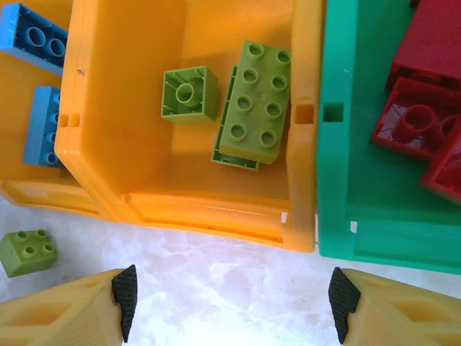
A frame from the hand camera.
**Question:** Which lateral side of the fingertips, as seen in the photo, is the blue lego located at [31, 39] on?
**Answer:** Left

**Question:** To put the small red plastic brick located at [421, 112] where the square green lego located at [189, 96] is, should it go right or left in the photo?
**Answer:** Left

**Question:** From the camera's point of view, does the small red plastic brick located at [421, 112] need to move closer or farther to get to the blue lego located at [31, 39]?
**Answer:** Farther

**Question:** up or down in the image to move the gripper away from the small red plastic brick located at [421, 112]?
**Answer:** Down

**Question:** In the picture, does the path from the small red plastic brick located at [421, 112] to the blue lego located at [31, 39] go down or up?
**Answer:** Up

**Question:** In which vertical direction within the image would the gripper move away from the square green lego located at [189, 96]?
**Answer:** Down

